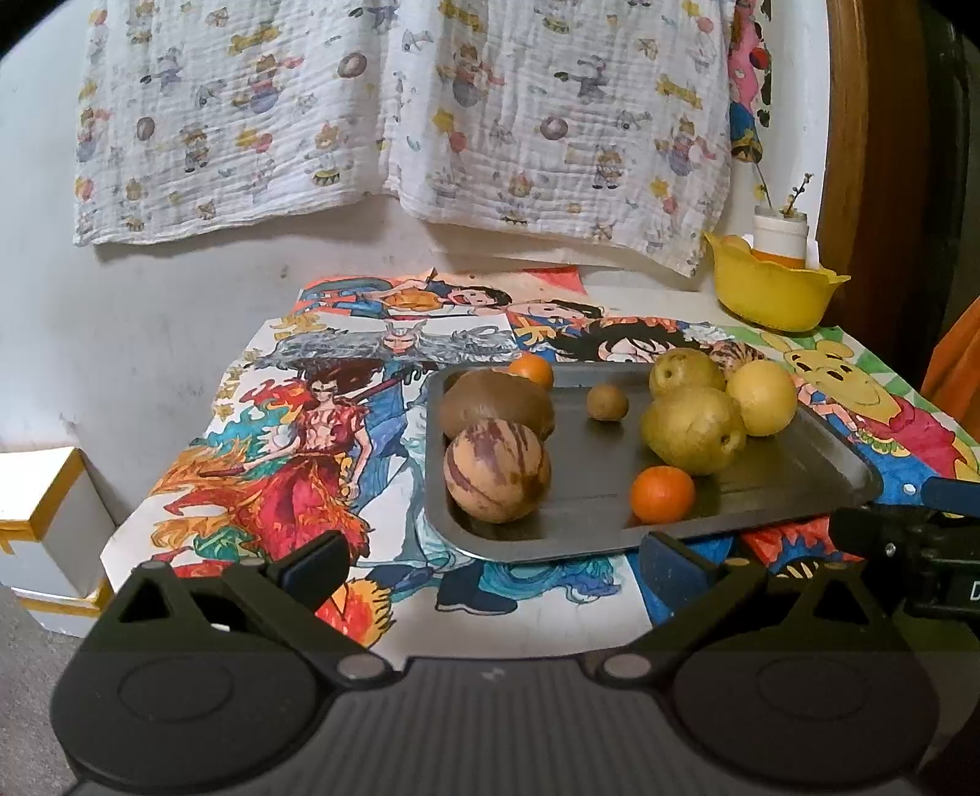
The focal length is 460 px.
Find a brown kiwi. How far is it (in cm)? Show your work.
Position in the image: (496, 403)
Endpoints: (440, 403), (553, 405)
Size in pixels = sqrt((553 - 440)^2 + (405 - 403)^2) = 113 px
True size ≈ 6.4 cm
Distance from the camera = focal length * true size / size in pixels = 460 * 6.4 / 113 = 26.1 cm
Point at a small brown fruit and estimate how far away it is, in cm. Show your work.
Position in the image: (606, 401)
Endpoints: (586, 403), (628, 403)
Size in pixels = 628 - 586 = 42 px
True size ≈ 3.0 cm
Distance from the camera = focal length * true size / size in pixels = 460 * 3.0 / 42 = 32.9 cm
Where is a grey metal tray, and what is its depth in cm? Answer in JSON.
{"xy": [796, 484], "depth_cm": 25.5}
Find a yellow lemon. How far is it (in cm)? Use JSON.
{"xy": [763, 397], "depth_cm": 27.7}
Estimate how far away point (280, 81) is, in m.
0.403
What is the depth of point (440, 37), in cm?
37.0
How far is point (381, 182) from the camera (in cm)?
50.7
